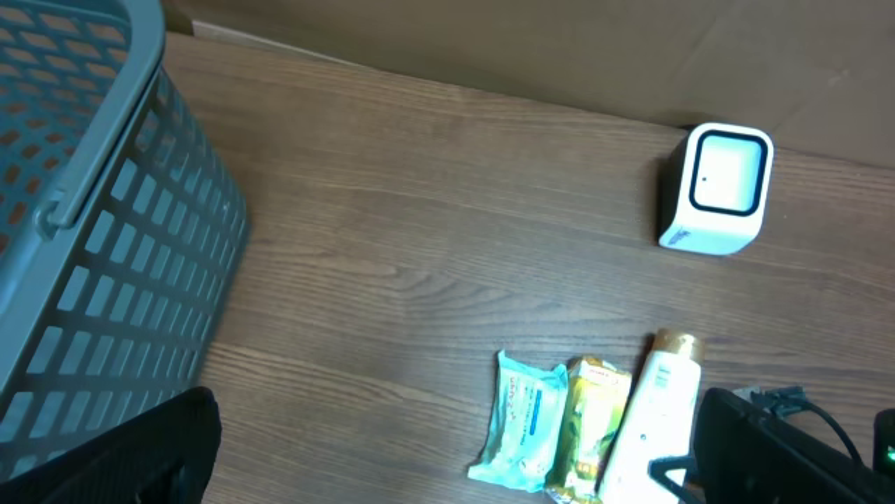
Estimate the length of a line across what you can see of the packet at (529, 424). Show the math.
Physical size ~ 6.6 cm
Edge pixels: (492, 415), (558, 432)
Size in pixels = sqrt((558 - 492)**2 + (432 - 415)**2) = 68 px
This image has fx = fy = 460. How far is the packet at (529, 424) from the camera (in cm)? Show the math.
Depth = focal length * physical size / size in pixels = 460 * 6.6 / 68 = 44.6 cm
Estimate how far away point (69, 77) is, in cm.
40.3
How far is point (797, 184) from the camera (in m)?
0.55
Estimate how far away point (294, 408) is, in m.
0.47
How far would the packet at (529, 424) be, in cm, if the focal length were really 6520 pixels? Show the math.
Depth = focal length * physical size / size in pixels = 6520 * 6.6 / 68 = 632.8 cm
